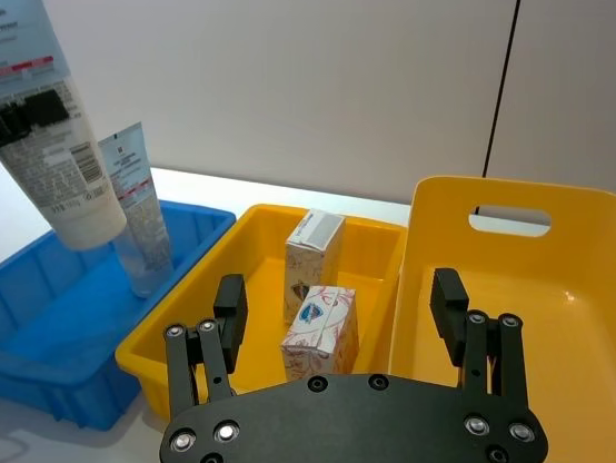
Between the spot at (x=197, y=249) and the spot at (x=70, y=409), the one closer to the camera is the spot at (x=70, y=409).
From the viewpoint of this photo, the spot at (x=267, y=187) is 662 millimetres away.
Between the spot at (x=207, y=133) and the spot at (x=435, y=137), the one more in the foreground is the spot at (x=435, y=137).
From the viewpoint of this photo, the spot at (x=152, y=41) is 599 millimetres away.
